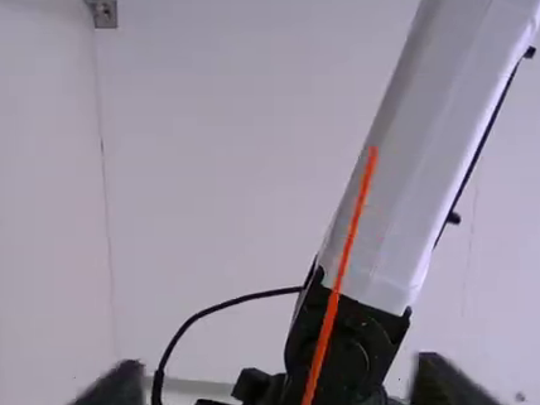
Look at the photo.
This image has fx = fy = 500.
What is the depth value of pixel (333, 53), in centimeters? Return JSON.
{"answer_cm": 73.3}

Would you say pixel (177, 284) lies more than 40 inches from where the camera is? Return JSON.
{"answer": false}

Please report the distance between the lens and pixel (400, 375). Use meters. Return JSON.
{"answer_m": 0.844}

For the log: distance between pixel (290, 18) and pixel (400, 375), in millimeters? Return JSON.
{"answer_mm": 612}

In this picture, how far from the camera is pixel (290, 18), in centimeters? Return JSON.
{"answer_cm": 73.0}

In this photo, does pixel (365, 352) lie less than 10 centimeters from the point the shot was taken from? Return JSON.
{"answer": false}

